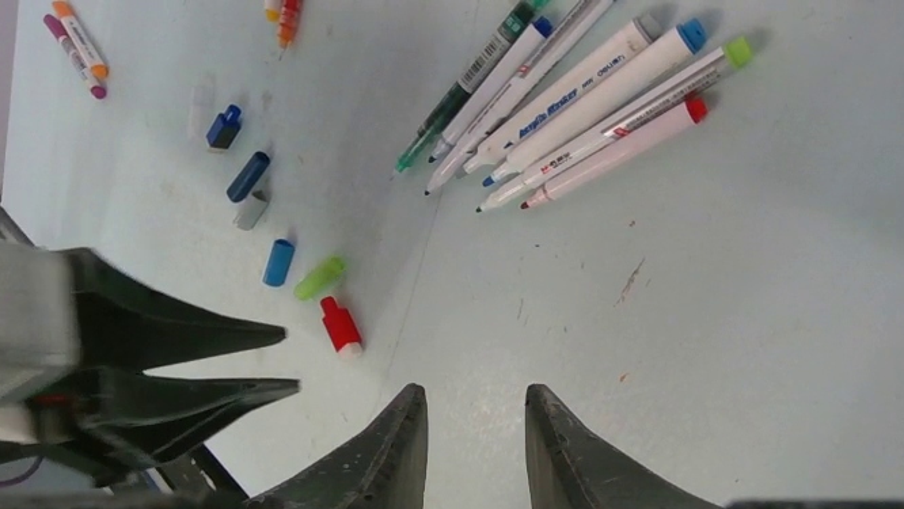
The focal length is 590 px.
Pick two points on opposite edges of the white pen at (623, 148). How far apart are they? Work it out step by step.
Actual size ≈ 8.8 cm
Edge pixels: (520, 206), (705, 104)
Size in the image = sqrt((705 - 520)^2 + (206 - 104)^2) = 211 px
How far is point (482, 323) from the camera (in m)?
0.294
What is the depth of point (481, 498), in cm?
30.2
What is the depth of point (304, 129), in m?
0.366
